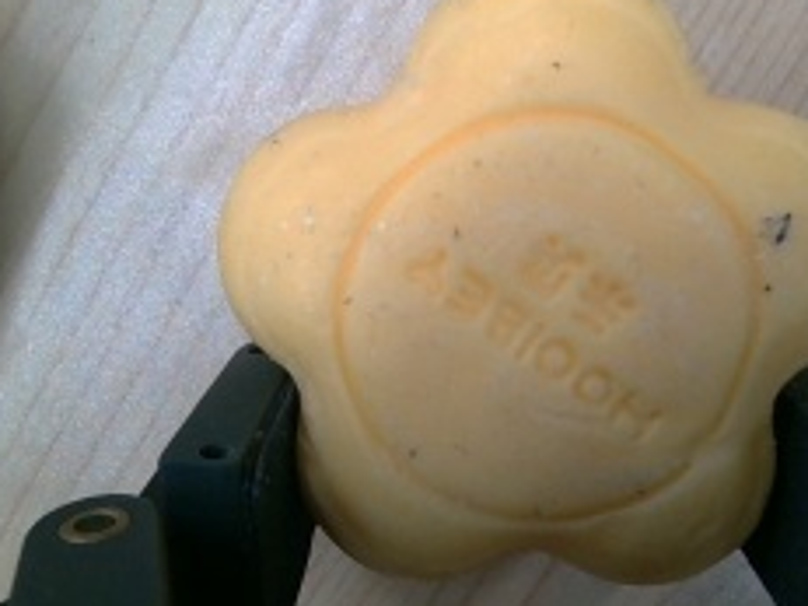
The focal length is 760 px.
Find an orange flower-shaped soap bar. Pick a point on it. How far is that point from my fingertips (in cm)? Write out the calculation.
Where the fingertips would meet: pixel (508, 388), depth ≈ 11.2 cm
Orange flower-shaped soap bar: pixel (550, 246), depth ≈ 6.1 cm
Forward = object depth - fingertip depth = 6.1 - 11.2 = -5.1 cm
Right of the fingertips ≈ -0.1 cm
Down from the fingertips ≈ -1.2 cm
Distance = √(forward² + right² + down²) = √((-5.1)² + (-0.1)² + (-1.2)²) = 5.2 cm
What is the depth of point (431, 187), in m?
0.06
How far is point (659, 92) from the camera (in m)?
0.06
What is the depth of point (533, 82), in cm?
6.0
